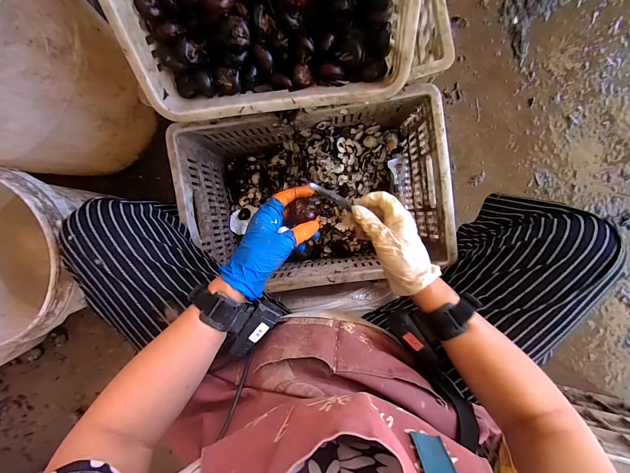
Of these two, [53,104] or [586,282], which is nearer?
[586,282]

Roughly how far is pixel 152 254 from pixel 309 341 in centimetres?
24.2

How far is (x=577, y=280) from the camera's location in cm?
35.2

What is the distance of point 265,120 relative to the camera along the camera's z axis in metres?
0.496

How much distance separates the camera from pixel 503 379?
0.295 metres

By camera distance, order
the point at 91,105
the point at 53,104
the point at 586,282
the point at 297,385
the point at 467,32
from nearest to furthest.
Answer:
the point at 297,385, the point at 586,282, the point at 53,104, the point at 91,105, the point at 467,32

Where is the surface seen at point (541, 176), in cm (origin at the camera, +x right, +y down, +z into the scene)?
(58.2, -15.4, 73.6)

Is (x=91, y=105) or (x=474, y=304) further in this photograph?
(x=91, y=105)

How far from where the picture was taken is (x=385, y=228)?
1.152 feet

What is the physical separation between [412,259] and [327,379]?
166 mm

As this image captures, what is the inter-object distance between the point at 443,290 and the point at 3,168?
0.704m

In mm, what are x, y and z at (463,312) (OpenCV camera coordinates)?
(165, 85, 318)

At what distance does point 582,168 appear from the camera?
72.1 centimetres

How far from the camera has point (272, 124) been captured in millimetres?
510

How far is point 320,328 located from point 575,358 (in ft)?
2.728

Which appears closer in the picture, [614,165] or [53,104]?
[53,104]

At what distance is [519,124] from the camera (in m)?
0.730

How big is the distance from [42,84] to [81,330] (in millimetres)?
677

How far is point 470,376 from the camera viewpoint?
12.67 inches

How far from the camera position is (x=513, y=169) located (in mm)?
740

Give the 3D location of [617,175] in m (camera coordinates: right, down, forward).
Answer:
(0.771, -0.157, 0.733)

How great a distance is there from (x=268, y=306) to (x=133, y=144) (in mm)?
599

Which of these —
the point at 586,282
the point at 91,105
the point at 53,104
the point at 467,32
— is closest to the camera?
the point at 586,282
